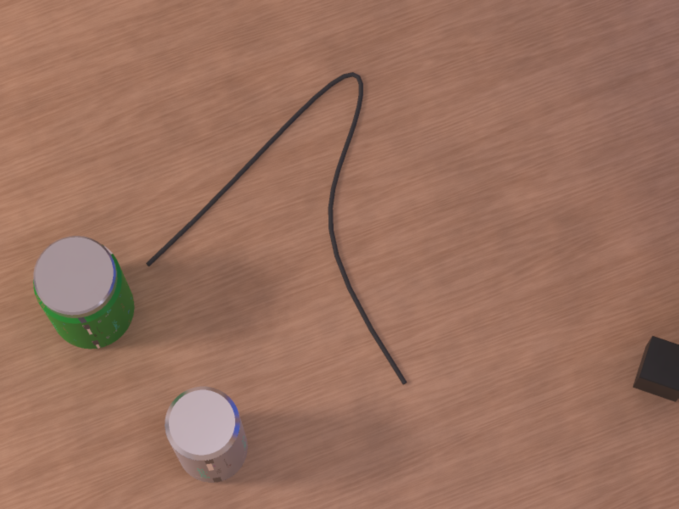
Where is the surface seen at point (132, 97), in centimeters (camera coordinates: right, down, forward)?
(-20.6, -15.7, 178.4)

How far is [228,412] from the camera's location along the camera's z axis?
156.4cm

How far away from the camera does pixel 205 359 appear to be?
170.4cm

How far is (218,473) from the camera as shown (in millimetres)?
1627

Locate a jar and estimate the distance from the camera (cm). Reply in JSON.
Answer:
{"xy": [83, 292], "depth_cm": 159.9}

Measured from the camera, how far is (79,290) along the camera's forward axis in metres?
1.600

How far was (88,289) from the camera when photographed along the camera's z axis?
5.249 feet

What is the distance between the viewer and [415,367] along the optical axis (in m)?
1.700

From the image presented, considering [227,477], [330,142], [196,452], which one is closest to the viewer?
[196,452]

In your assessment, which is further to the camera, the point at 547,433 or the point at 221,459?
the point at 547,433

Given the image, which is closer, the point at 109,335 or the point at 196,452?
the point at 196,452

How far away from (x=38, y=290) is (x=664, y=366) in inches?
22.74

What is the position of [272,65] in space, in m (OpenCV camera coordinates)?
(-0.068, -0.189, 1.792)

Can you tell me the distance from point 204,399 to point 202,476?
0.102 meters

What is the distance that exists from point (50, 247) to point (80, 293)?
0.170 ft

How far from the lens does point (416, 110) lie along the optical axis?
69.94 inches

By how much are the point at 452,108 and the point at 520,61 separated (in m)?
0.085

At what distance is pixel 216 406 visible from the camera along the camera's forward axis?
5.138 ft
